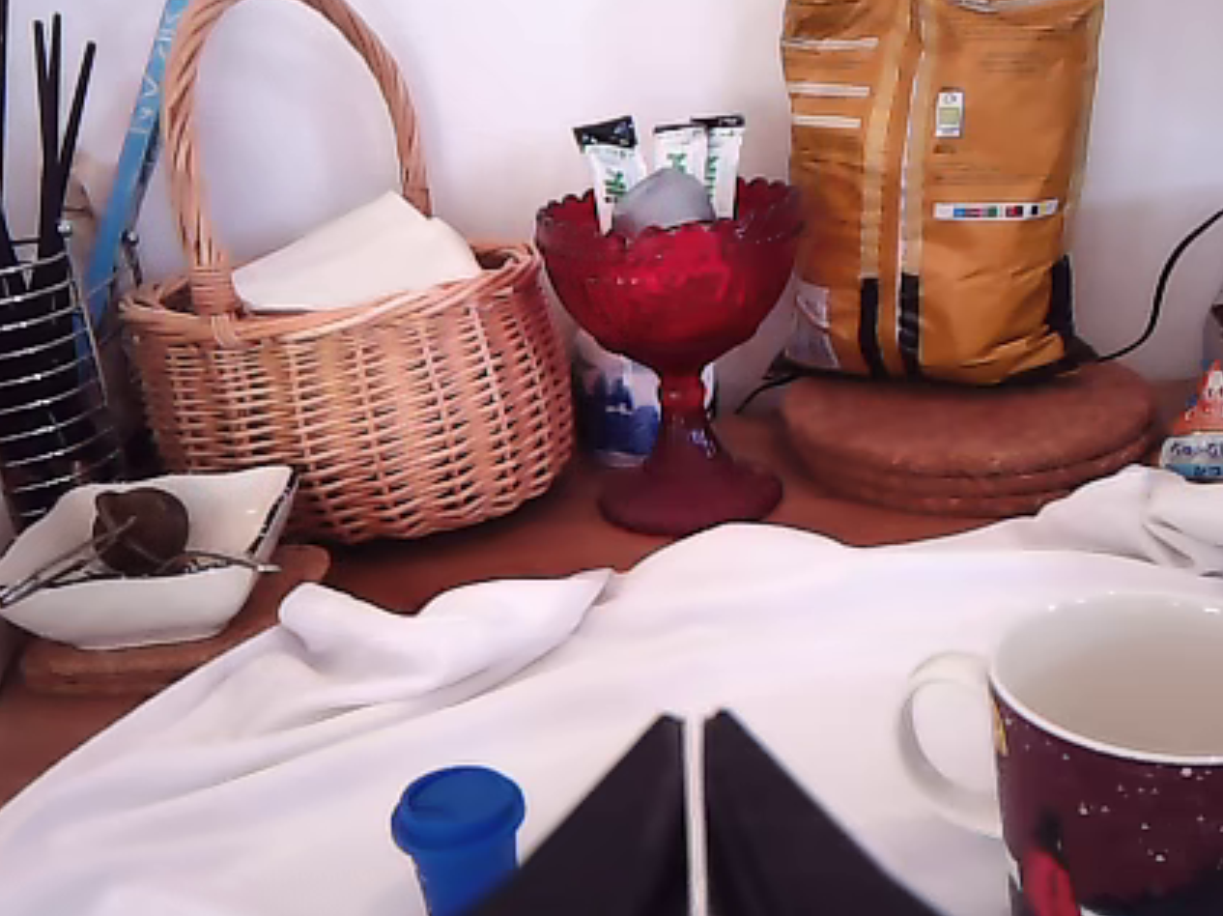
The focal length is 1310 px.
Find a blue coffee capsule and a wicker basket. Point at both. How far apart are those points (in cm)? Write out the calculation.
Blue coffee capsule: pixel (459, 836), depth ≈ 35.9 cm
Wicker basket: pixel (355, 381), depth ≈ 62.2 cm
Difference across the image ≈ 16.2 cm
Depth difference = 62.2 - 35.9 = 26.3 cm
Total distance = √(difference across the image² + depth difference²) = √(16.2² + 26.3²) = 30.9 cm
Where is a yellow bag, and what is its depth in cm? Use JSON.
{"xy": [937, 120], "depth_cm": 65.1}
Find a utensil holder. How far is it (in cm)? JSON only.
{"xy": [24, 352], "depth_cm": 61.3}
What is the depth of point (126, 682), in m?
0.55
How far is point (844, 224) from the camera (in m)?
0.70
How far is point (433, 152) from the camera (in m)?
0.76
